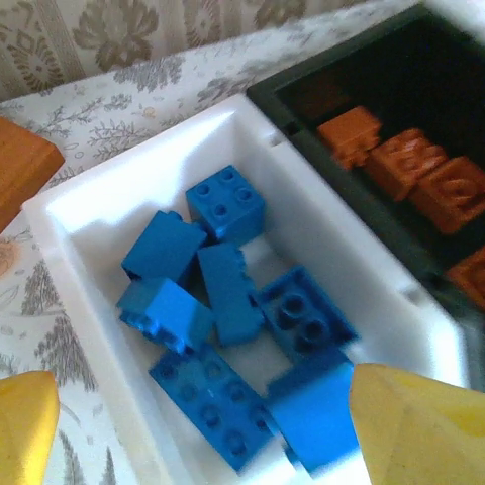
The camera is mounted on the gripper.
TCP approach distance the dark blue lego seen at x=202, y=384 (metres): 0.073
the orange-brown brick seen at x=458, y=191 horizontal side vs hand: right
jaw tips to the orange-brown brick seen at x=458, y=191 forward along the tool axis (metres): 0.148
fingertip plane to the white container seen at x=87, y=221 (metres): 0.112
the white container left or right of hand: left
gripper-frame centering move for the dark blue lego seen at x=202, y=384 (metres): 0.001 to the right, 0.073 down
